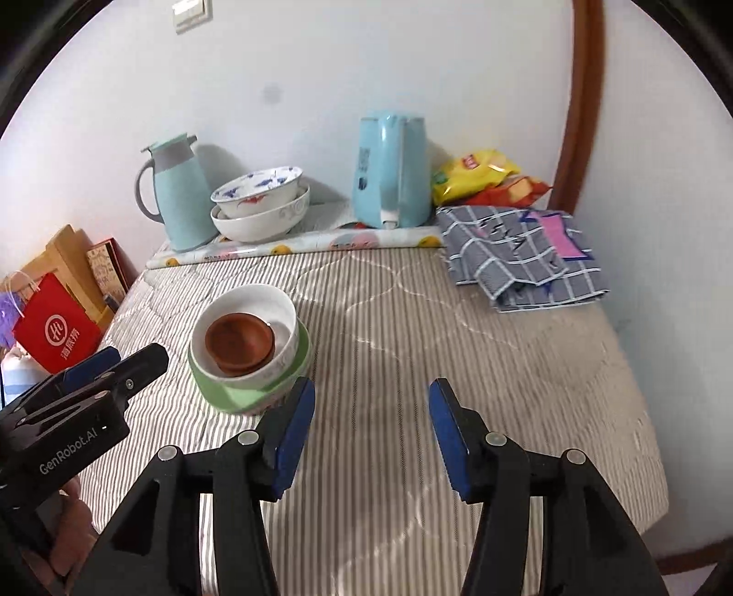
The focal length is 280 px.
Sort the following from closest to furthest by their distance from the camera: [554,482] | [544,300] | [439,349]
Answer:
1. [554,482]
2. [439,349]
3. [544,300]

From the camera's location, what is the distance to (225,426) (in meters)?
0.266

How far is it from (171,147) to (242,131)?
0.514 ft

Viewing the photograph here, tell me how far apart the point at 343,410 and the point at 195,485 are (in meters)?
0.229

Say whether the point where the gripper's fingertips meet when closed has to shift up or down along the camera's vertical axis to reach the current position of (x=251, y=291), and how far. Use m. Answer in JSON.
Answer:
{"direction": "up", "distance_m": 0.061}

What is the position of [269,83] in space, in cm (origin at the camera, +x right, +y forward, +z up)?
(-20.1, 38.3, 44.6)

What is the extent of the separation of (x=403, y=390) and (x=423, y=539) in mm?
160

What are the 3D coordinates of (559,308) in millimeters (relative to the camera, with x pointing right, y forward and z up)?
(285, 364, 7)

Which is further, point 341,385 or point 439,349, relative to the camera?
point 439,349

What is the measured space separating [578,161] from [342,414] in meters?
0.704

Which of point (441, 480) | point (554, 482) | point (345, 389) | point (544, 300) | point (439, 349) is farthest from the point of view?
point (544, 300)

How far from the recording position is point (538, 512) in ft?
0.629

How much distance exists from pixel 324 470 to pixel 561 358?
12.49 inches

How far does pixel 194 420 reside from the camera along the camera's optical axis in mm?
268

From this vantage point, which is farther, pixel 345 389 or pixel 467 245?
pixel 467 245

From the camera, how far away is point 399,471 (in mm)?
237

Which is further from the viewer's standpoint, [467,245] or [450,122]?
[450,122]

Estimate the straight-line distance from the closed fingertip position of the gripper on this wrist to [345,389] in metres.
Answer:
0.178

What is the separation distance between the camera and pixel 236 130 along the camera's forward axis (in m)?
0.446

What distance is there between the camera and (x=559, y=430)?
245 mm

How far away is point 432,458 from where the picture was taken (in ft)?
0.800

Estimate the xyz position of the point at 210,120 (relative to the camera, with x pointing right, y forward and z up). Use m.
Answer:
(-0.342, 0.417, 0.406)

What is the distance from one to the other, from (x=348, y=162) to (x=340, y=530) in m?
0.611

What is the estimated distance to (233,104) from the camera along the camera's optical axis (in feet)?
1.322

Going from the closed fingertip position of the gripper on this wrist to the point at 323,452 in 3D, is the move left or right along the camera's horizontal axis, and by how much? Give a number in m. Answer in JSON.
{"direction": "left", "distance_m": 0.050}

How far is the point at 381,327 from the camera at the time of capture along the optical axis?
0.352m

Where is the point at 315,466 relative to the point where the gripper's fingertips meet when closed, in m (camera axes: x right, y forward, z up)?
(-0.057, 0.112, -0.113)
